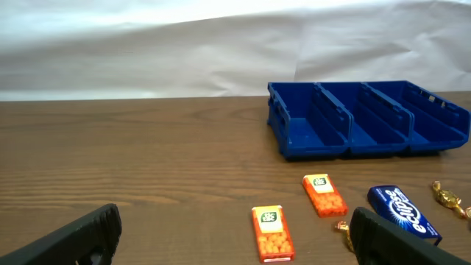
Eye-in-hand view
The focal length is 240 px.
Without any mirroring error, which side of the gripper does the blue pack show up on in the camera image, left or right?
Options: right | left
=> right
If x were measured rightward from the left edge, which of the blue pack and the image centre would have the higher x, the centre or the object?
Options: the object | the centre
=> the object
